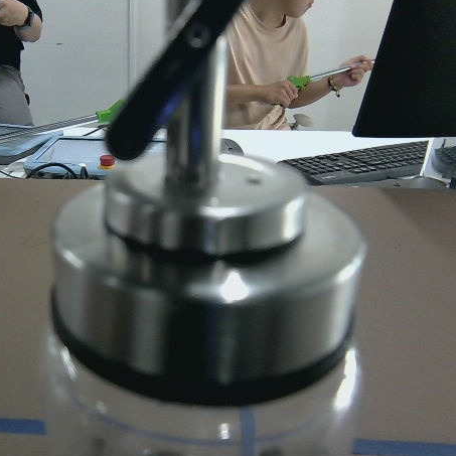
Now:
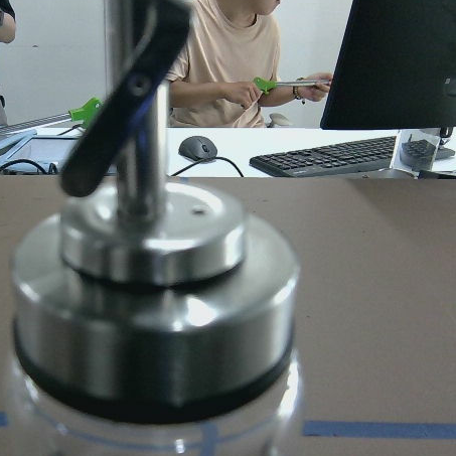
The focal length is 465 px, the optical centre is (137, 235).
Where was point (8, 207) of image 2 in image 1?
[43, 212]
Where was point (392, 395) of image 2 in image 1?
[433, 415]
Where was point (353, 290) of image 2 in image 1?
[391, 305]
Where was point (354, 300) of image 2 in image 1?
[392, 316]
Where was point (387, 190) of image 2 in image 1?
[421, 201]
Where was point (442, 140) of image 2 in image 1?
out of view
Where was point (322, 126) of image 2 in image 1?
[354, 133]
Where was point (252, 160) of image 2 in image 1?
[279, 164]
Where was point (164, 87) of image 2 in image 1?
moved
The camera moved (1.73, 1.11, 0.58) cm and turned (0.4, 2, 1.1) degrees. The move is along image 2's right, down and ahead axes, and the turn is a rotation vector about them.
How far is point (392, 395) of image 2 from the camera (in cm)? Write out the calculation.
Same point in image 1: (433, 415)
Lens distortion: small
Corrected for the turn = (433, 415) rotated by (-0.4, -2, -1.1) degrees = (415, 409)
Disparity in x = 415 - 392 = 23 px
Pixels from centre = 415 - 137 = 278 px
Depth = (focal length · move right - pixels from centre · move ahead) / disparity = (465 · 1.73 - 278 · 0.58) / 23 = (804.45 - 161.24) / 23 = 643.21 / 23 = 28.0 cm
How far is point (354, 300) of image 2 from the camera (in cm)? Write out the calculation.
Same point in image 1: (392, 316)
Lens distortion: small
Corrected for the turn = (392, 316) rotated by (-0.4, -2, -1.1) degrees = (373, 313)
Disparity in x = 373 - 354 = 19 px
Pixels from centre = 373 - 137 = 236 px
Depth = (focal length · move right - pixels from centre · move ahead) / disparity = (465 · 1.73 - 236 · 0.58) / 19 = (804.45 - 136.88) / 19 = 667.57 / 19 = 35.1 cm
